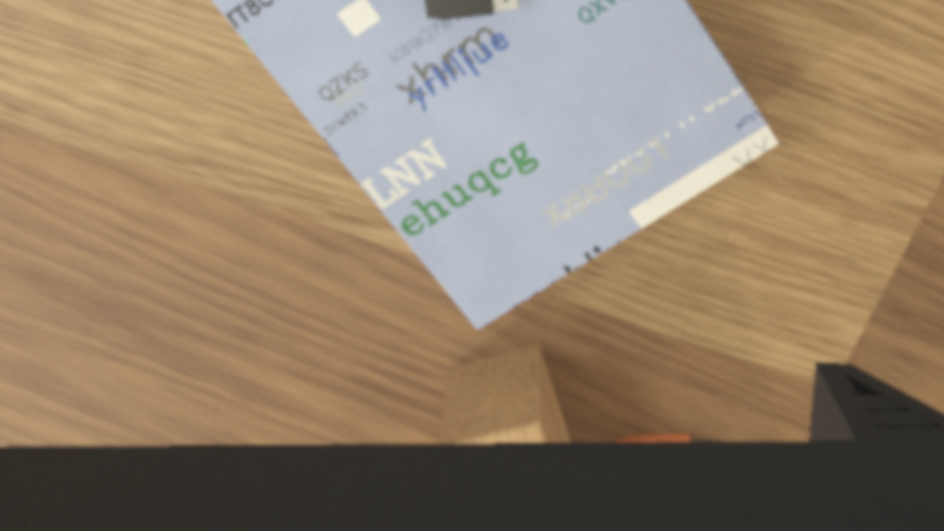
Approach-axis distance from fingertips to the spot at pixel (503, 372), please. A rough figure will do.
0.30 m.

